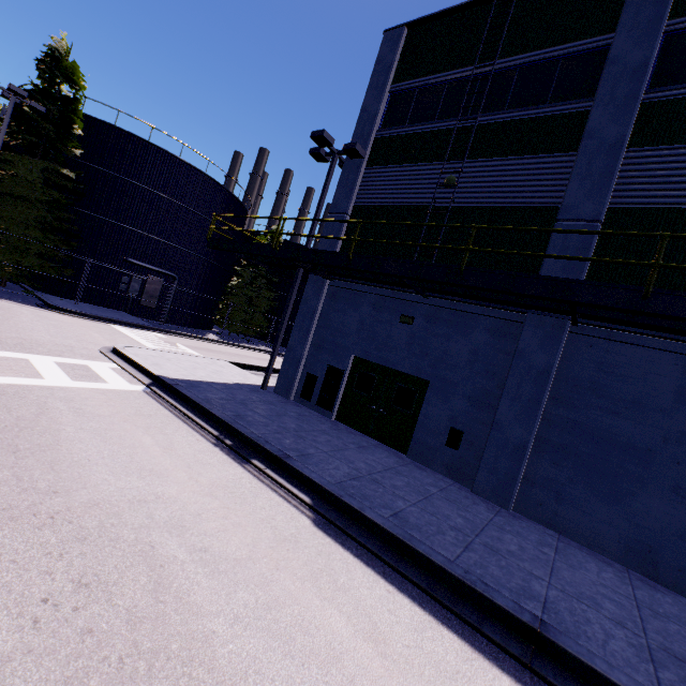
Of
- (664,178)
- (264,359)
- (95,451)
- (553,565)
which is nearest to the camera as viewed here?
(95,451)

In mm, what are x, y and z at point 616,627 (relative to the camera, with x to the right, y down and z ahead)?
(3992, 4148, 5000)

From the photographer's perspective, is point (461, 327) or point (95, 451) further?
point (461, 327)

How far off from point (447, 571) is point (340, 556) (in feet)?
5.28

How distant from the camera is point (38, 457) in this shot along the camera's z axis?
5.22m

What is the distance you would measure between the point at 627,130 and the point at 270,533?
11808 mm

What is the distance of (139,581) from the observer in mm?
3635

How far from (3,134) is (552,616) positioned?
28.0 meters

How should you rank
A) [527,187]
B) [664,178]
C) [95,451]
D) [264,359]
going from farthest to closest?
[264,359], [527,187], [664,178], [95,451]

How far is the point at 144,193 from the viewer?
2452cm

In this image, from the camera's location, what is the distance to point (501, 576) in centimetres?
541

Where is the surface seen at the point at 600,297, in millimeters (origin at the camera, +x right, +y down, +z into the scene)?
(4368, -772, 5812)

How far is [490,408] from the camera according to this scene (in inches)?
364

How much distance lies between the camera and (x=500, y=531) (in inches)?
280

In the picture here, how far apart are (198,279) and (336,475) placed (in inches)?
1031

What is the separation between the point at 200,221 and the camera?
2770 centimetres

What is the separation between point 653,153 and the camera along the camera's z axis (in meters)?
8.17

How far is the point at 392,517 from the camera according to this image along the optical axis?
6254 millimetres

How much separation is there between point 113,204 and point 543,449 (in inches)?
1128

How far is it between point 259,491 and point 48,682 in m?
3.76

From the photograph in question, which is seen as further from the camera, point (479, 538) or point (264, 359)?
point (264, 359)

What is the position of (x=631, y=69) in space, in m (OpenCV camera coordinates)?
(7.18, -6.81, 8.53)

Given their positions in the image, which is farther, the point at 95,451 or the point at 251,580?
the point at 95,451
